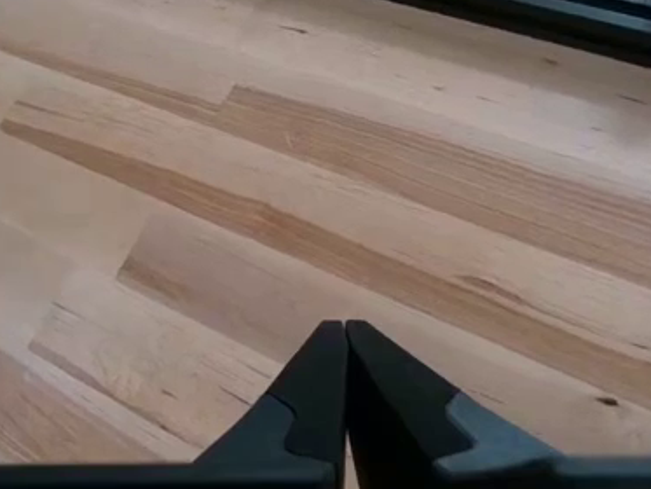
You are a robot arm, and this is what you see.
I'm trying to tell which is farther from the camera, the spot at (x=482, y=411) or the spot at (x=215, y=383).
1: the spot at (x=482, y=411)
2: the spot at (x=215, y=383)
2
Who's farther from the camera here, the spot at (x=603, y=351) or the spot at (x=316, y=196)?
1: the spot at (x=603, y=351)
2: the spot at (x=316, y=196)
2
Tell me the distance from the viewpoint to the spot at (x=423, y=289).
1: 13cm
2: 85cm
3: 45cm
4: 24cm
4
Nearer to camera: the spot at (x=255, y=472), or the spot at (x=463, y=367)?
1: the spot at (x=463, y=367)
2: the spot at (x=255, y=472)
2
